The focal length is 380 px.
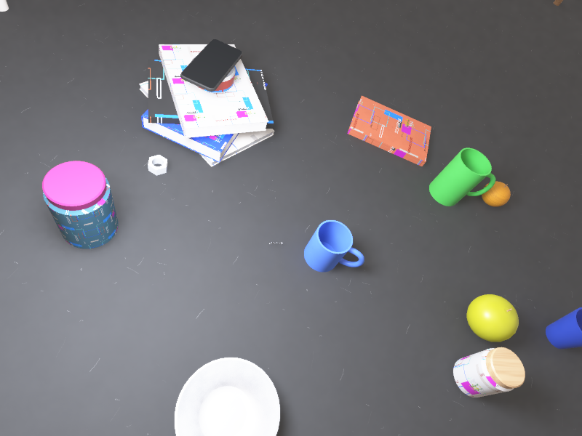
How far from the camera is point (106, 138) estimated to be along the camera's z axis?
723 mm

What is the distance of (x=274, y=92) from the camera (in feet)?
3.009

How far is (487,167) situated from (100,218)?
0.746 m

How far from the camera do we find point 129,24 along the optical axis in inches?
35.94

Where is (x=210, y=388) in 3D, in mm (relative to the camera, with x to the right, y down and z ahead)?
(-114, 242, 536)

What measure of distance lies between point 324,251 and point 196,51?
1.661ft

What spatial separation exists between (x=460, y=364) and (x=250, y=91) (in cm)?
63.9

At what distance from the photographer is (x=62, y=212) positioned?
1.678 feet

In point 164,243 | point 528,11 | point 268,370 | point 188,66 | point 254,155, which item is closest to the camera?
point 268,370

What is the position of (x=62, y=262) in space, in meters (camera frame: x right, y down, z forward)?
(-0.352, 0.069, 0.582)

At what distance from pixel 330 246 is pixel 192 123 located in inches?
13.46

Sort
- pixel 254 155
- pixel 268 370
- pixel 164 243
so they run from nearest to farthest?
pixel 268 370
pixel 164 243
pixel 254 155

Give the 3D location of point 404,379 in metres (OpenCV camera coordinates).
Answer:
(0.187, 0.267, 0.623)

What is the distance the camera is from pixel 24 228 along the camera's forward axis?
1.951ft

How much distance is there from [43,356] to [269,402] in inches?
12.37

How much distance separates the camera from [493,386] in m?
0.574

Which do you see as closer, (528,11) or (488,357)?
(488,357)

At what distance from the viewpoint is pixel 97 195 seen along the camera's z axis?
0.519 meters

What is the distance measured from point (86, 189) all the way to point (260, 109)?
36.5 cm

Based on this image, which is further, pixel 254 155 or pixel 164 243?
pixel 254 155

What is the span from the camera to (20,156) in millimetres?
658

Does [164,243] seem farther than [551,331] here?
No

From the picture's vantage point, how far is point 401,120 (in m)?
0.956
